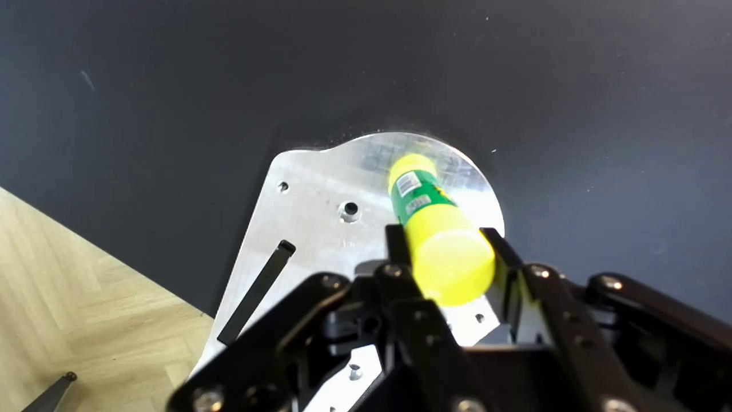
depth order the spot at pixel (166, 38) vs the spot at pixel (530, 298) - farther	The spot at pixel (166, 38).
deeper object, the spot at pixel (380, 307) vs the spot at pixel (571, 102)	The spot at pixel (571, 102).
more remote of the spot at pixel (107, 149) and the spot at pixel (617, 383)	The spot at pixel (107, 149).
